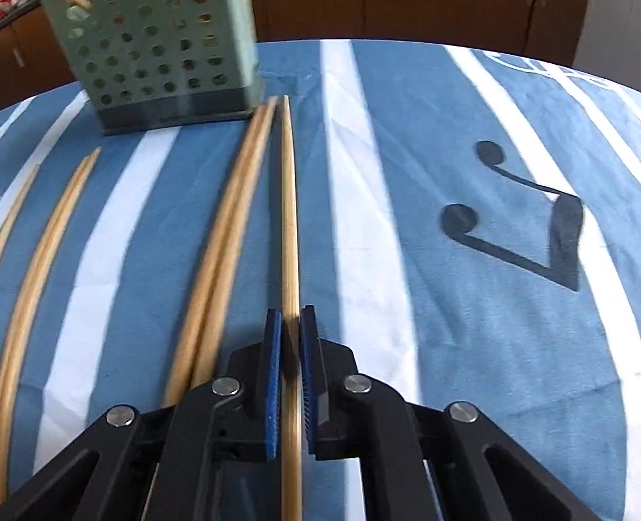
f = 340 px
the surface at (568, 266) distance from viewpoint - 14.4cm
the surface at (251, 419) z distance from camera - 7.4cm
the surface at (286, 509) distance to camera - 9.2cm
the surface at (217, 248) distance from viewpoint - 14.9cm
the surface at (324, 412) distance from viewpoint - 7.7cm
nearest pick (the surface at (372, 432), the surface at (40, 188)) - The surface at (372, 432)
